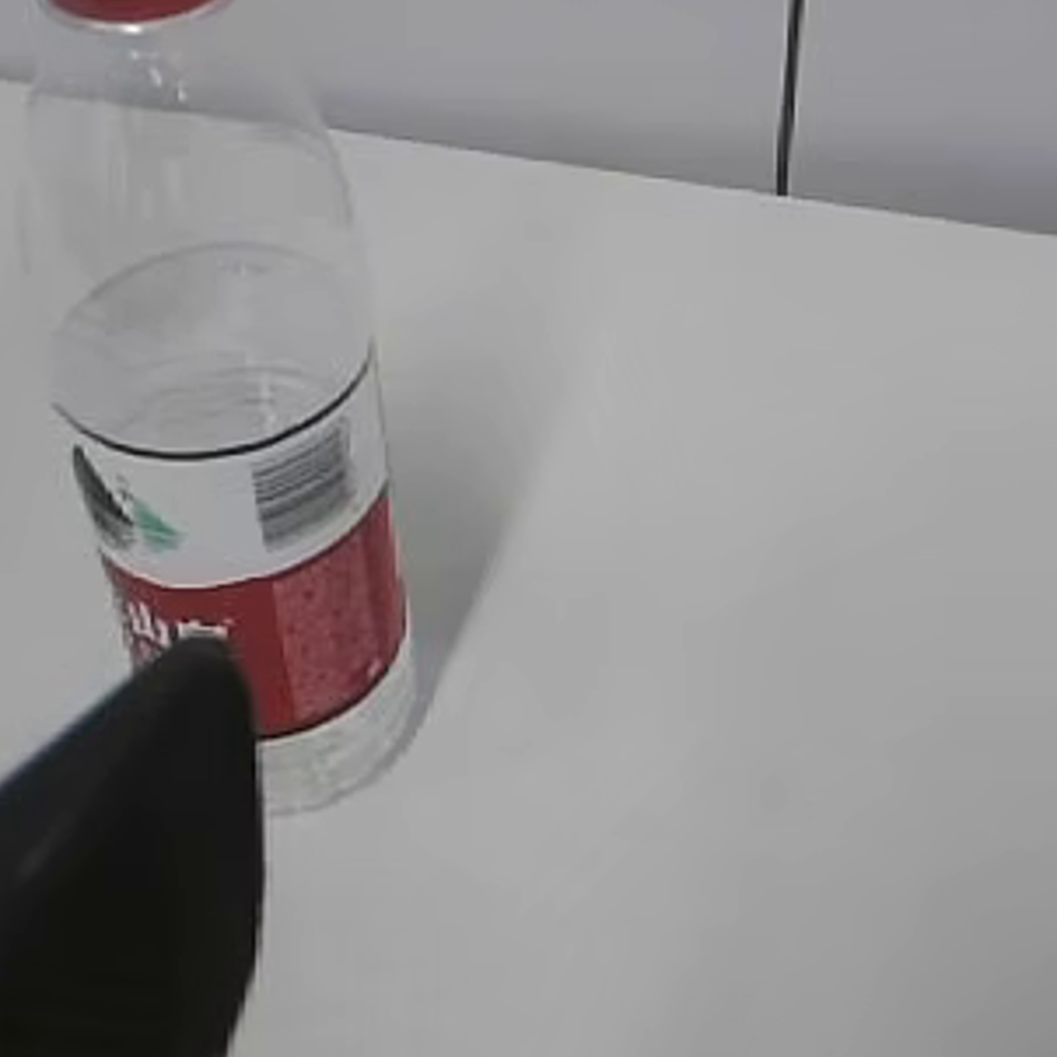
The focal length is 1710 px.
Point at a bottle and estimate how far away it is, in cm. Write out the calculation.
Location: (187, 229)
Edges: (49, 361), (368, 297)
Size in the image = sqrt((368 - 49)^2 + (361 - 297)^2) = 325 px
True size ≈ 6.0 cm
Distance from the camera = focal length * true size / size in the image = 1710 * 6.0 / 325 = 31.6 cm
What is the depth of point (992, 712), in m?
0.447
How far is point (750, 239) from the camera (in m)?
0.597
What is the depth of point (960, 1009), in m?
0.384
